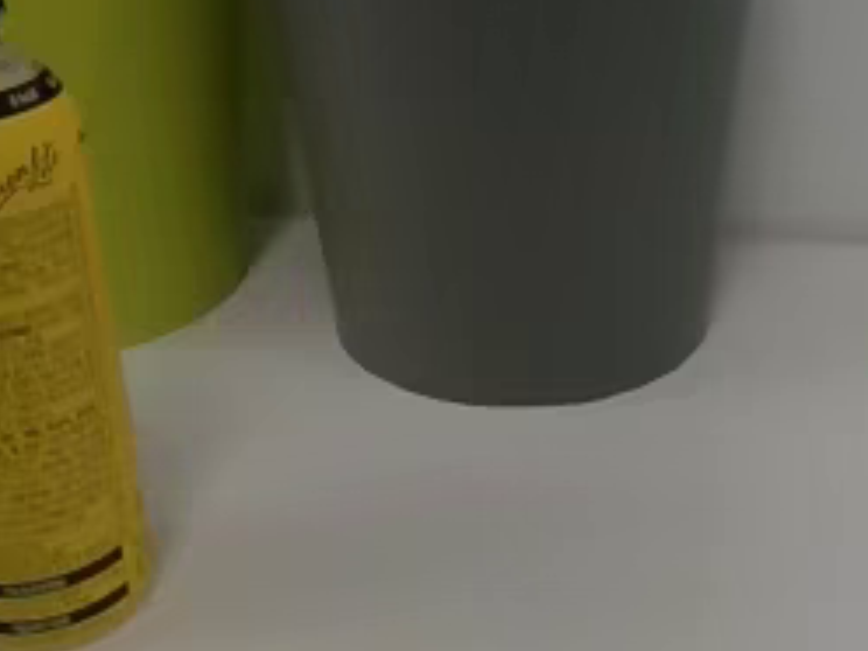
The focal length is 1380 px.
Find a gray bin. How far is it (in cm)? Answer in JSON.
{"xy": [512, 43], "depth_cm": 45.2}
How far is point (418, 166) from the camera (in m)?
0.483
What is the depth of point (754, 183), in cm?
64.5
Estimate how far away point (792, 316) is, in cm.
57.2
